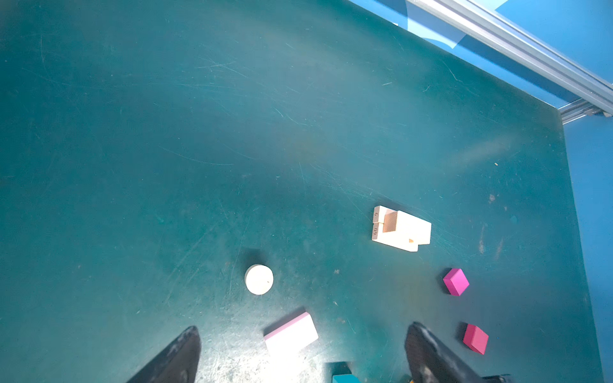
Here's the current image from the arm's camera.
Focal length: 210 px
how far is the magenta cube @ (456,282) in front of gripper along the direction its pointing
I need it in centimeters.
19.7 cm
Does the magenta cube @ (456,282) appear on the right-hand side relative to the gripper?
yes
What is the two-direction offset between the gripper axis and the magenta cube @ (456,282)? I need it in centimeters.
right 25.2 cm / down 16.2 cm
